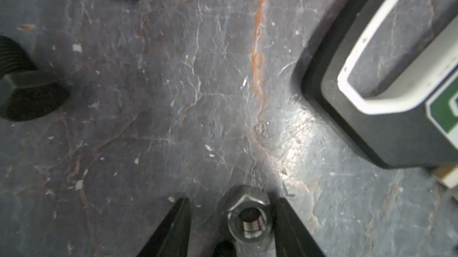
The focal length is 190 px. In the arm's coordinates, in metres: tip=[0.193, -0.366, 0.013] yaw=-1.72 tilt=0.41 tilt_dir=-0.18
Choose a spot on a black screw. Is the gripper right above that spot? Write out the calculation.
Black screw: at (220, 256)
Going straight down, the gripper lands at: (229, 211)
Error right in the image: about -0.004 m
Error up in the image: about -0.018 m
Image right, in the arm's axes = (cos(yaw), sin(yaw)) = (cos(-1.72), sin(-1.72)) = (-0.149, -0.989)
Image up, in the arm's axes = (-sin(yaw), cos(yaw)) = (0.989, -0.149)
Move = error right * image right + error up * image up = -0.004 * (-0.149, -0.989) + (-0.018) * (0.989, -0.149) = (-0.017, 0.007) m
Target = tip + move = (0.193, -0.366) + (-0.017, 0.007) = (0.176, -0.359) m
Distance to move = sqrt((-0.017)^2 + 0.007^2) = 0.018 m
Lined up (within 0.02 m)? 0.018 < 0.02, so yes
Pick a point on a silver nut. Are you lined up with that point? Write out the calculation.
Silver nut: at (249, 220)
Going straight down, the gripper lands at: (229, 211)
Error right in the image: about 0.010 m
Error up in the image: about -0.004 m
Image right, in the arm's axes = (cos(yaw), sin(yaw)) = (cos(-1.72), sin(-1.72)) = (-0.149, -0.989)
Image up, in the arm's axes = (-sin(yaw), cos(yaw)) = (0.989, -0.149)
Move = error right * image right + error up * image up = 0.010 * (-0.149, -0.989) + (-0.004) * (0.989, -0.149) = (-0.005, -0.009) m
Target = tip + move = (0.193, -0.366) + (-0.005, -0.009) = (0.188, -0.375) m
Distance to move = sqrt((-0.005)^2 + (-0.009)^2) = 0.010 m
Lined up (within 0.02 m)? 0.010 < 0.02, so yes
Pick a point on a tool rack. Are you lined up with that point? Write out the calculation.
Tool rack: at (406, 134)
Going straight down, the gripper lands at: (229, 211)
Error right in the image: about 0.076 m
Error up in the image: about 0.039 m
Image right, in the arm's axes = (cos(yaw), sin(yaw)) = (cos(-1.72), sin(-1.72)) = (-0.149, -0.989)
Image up, in the arm's axes = (-sin(yaw), cos(yaw)) = (0.989, -0.149)
Move = error right * image right + error up * image up = 0.076 * (-0.149, -0.989) + 0.039 * (0.989, -0.149) = (0.027, -0.081) m
Target = tip + move = (0.193, -0.366) + (0.027, -0.081) = (0.220, -0.447) m
Distance to move = sqrt(0.027^2 + (-0.081)^2) = 0.085 m
Lined up (within 0.02 m)? 0.085 >= 0.02, so no
